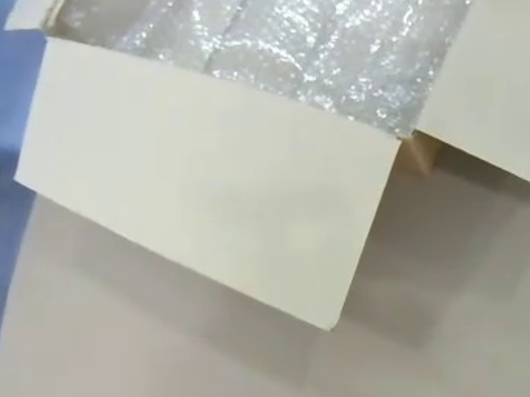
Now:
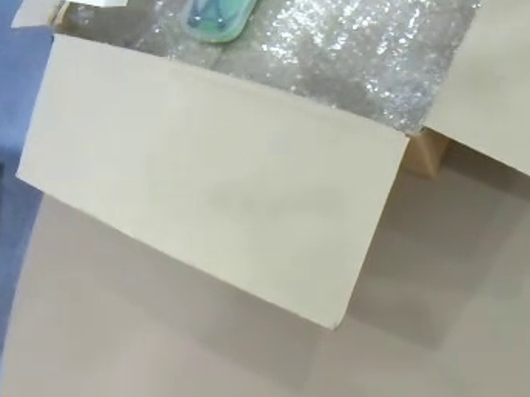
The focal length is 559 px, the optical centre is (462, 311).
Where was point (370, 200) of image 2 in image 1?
[363, 201]
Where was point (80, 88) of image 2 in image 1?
[73, 90]
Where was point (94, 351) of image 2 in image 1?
[90, 353]
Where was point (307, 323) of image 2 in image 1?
[302, 324]
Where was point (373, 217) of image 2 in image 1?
[366, 218]
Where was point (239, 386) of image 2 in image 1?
[234, 388]
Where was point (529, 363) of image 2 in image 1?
[524, 363]
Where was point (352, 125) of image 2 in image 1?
[344, 125]
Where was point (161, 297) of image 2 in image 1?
[155, 299]
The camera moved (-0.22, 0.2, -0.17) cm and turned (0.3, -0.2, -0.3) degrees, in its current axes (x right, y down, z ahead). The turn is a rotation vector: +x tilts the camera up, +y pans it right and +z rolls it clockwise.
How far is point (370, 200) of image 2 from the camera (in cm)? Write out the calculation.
In image 1: (363, 201)
Lens distortion: small
Corrected for the turn = (363, 201) rotated by (-0.3, 0.2, 0.3) degrees = (366, 204)
Disparity in x = 366 - 370 = -4 px, too small to triangulate
Depth ≈ 32.8 cm
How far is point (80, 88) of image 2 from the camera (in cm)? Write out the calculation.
In image 1: (73, 90)
Lens distortion: too large to triangulate
Depth ≈ 34.4 cm
